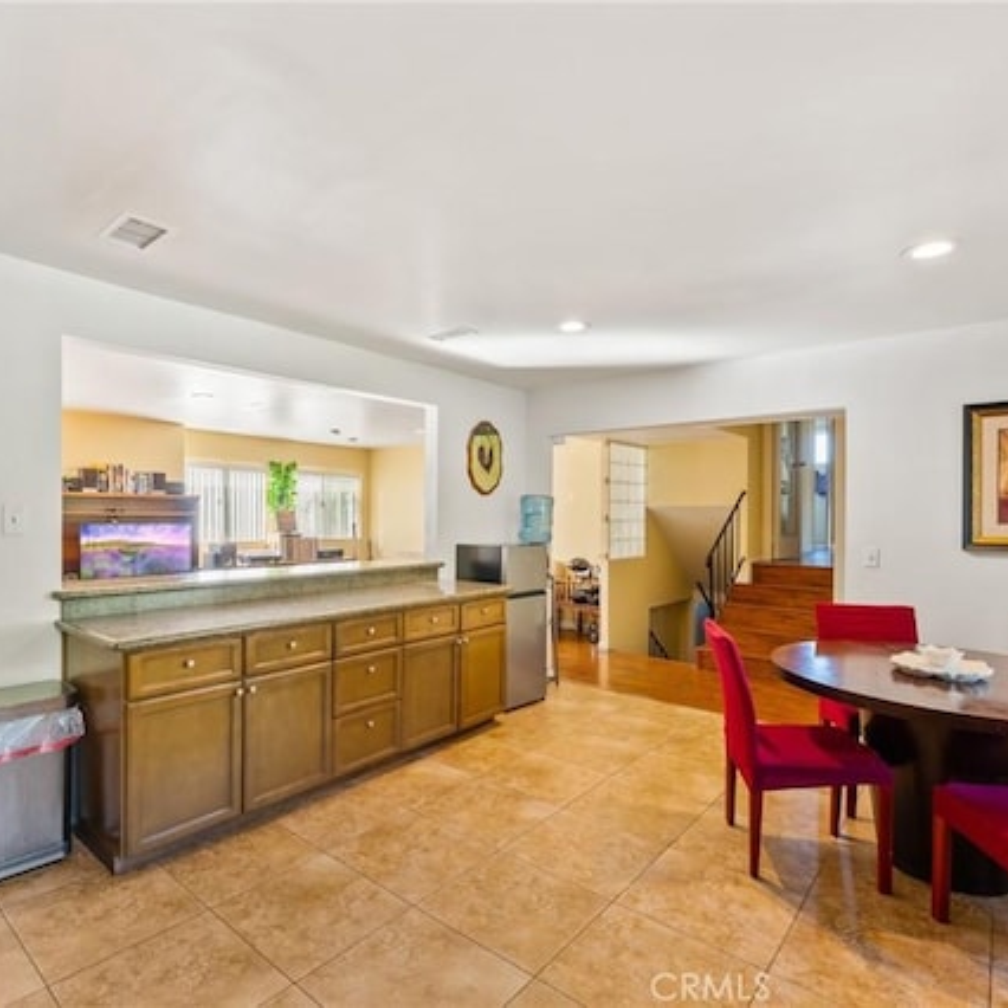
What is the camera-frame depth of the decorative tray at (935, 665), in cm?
252.3
